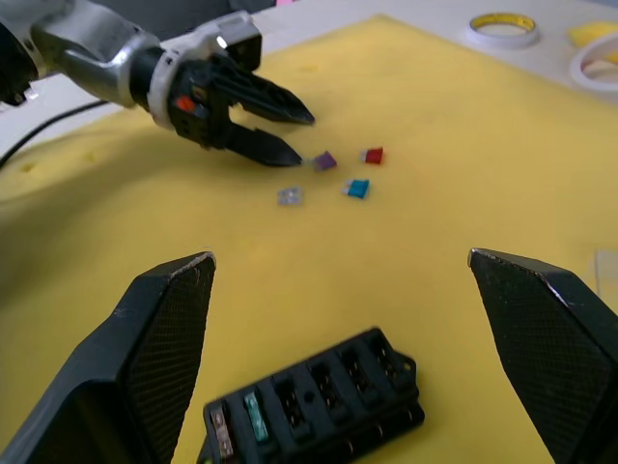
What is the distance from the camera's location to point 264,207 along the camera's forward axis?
272 millimetres

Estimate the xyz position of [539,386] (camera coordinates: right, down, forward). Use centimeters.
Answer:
(4.6, 3.2, 7.4)

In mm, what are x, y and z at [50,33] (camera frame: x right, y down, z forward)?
(-184, -138, 264)

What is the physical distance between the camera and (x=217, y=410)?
0.506ft

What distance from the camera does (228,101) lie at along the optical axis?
11.12 inches

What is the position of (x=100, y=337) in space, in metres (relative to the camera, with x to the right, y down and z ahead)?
(-0.035, 0.018, 0.062)

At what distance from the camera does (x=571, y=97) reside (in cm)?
33.7

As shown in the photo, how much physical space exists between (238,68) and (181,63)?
0.042 m

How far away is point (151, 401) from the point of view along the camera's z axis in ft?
0.211

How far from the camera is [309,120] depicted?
30.3 centimetres

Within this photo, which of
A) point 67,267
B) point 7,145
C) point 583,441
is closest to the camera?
point 583,441

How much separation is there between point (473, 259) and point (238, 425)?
113mm

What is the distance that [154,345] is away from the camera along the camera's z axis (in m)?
0.066

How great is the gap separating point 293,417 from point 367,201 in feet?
0.514

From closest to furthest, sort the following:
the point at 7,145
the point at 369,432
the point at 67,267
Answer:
the point at 369,432 < the point at 67,267 < the point at 7,145

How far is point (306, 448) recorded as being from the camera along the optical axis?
143 millimetres

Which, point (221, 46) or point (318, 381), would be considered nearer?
point (318, 381)

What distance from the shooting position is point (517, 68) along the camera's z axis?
381 mm

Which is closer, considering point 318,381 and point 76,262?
point 318,381

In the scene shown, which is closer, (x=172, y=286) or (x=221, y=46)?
(x=172, y=286)

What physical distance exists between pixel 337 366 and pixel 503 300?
0.304ft

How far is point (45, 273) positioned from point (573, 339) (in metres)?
0.289

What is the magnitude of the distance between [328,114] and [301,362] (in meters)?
0.244
